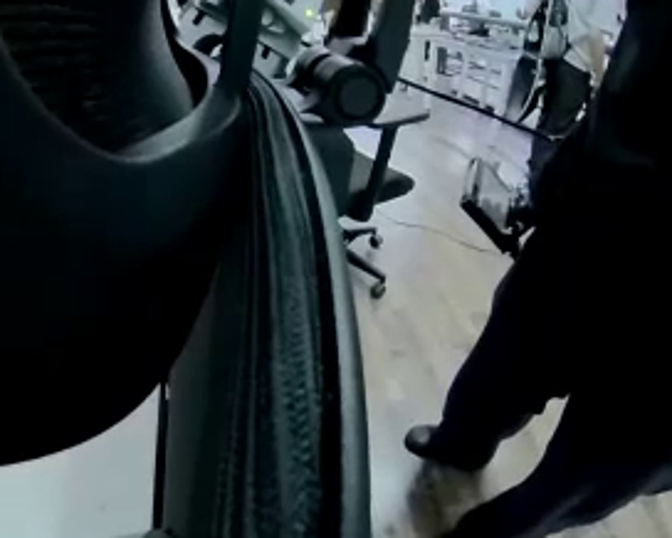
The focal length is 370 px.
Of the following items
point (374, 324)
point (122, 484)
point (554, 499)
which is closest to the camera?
point (122, 484)

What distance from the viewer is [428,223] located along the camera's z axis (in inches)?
89.31

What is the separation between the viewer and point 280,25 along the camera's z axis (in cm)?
33.6

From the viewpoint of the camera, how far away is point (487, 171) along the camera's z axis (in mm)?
714

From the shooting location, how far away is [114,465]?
259 millimetres

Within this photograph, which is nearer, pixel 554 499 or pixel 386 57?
pixel 386 57

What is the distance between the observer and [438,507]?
3.151 feet

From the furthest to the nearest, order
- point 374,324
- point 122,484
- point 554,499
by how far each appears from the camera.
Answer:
point 374,324 > point 554,499 > point 122,484

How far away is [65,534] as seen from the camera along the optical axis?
0.654ft

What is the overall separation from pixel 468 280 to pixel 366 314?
608mm

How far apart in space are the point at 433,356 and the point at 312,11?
50.88 inches

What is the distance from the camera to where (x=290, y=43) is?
0.350 metres

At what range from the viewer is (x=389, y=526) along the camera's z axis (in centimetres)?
89.8

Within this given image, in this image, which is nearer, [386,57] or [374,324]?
[386,57]

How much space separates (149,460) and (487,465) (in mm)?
1132

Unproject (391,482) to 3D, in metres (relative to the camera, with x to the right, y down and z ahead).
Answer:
(0.191, 0.614, 1.009)

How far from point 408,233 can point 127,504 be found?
2.026m

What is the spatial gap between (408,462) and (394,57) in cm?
109.7

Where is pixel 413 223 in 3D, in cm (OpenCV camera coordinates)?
(44.7, -26.4, 224.5)

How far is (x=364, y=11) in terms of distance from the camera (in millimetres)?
274

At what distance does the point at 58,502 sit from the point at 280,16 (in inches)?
19.24

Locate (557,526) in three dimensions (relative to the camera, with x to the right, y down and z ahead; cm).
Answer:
(54.7, 54.8, 71.8)
